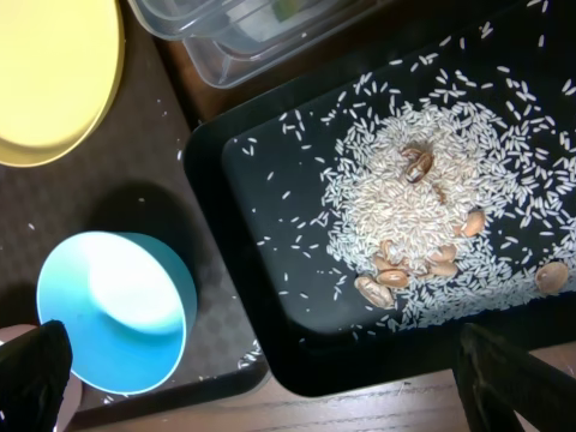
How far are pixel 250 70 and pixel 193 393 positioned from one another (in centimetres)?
25.2

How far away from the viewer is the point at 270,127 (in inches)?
10.37

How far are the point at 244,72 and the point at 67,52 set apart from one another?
14.2 centimetres

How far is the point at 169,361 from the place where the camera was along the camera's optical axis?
10.51 inches

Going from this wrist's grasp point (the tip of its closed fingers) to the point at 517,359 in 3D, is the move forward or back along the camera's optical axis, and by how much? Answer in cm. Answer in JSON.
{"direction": "back", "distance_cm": 1.7}

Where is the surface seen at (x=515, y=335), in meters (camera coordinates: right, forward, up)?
(0.133, 0.239, -0.070)

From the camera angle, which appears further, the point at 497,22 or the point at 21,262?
the point at 21,262

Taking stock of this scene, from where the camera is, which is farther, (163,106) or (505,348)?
(163,106)

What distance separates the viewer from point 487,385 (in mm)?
86

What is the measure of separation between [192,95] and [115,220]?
116 mm

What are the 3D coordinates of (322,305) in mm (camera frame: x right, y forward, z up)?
(24, 280, -63)

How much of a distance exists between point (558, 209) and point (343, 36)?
16.4 cm

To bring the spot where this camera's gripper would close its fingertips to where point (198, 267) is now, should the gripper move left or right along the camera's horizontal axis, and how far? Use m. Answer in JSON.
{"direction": "left", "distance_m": 0.060}

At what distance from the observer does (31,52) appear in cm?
28.7

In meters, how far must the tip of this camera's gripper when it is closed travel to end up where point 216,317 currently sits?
0.21

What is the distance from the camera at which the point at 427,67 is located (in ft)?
0.79

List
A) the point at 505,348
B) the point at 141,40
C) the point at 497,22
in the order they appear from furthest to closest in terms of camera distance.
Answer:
the point at 141,40, the point at 497,22, the point at 505,348

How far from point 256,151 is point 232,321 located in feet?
0.42

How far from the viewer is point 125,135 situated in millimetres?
285

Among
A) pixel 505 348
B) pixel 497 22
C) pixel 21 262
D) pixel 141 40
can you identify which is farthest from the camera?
pixel 21 262

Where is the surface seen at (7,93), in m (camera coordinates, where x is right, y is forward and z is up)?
(-0.228, 0.297, 0.100)

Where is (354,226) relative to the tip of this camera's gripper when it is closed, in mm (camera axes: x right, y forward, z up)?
(52, 169, 28)

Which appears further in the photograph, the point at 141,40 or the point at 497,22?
the point at 141,40

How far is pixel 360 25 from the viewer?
242 millimetres

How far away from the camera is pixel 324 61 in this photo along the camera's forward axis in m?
0.25

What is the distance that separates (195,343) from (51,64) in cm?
24.6

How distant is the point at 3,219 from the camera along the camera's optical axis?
322 millimetres
